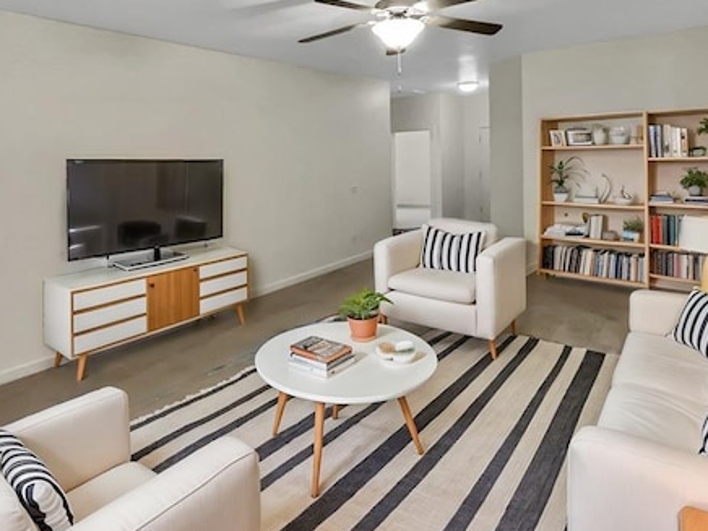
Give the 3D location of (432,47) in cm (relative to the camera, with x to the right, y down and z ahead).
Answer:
(71, -201, 563)

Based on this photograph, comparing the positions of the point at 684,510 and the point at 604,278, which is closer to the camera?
the point at 684,510

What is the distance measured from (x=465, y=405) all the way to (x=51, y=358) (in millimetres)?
2835

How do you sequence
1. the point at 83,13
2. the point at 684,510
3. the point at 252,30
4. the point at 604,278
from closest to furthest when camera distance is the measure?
the point at 684,510 → the point at 83,13 → the point at 252,30 → the point at 604,278

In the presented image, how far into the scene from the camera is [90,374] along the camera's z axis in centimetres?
370

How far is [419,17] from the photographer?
3.30m

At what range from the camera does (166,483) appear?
117cm

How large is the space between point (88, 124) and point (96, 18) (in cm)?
69

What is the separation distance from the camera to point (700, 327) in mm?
2861

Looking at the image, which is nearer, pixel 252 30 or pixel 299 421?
pixel 299 421

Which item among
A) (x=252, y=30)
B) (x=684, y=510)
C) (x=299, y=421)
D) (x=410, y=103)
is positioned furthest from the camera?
(x=410, y=103)

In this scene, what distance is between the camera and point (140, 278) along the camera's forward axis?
3.99m

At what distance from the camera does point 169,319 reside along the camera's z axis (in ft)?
13.8

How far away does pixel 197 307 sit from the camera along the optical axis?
447cm

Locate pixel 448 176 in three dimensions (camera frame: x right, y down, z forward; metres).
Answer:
(1.55, -1.46, 9.96)

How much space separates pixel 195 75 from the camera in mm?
4915

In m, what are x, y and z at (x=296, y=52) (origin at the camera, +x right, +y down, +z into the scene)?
(-0.55, -1.95, 5.44)

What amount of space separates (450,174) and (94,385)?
25.0 feet

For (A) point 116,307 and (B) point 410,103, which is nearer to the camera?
(A) point 116,307

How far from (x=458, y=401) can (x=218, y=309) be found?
2272 millimetres

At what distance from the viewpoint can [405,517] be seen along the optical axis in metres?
2.20

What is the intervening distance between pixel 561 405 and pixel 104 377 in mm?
2833

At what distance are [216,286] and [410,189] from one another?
606cm
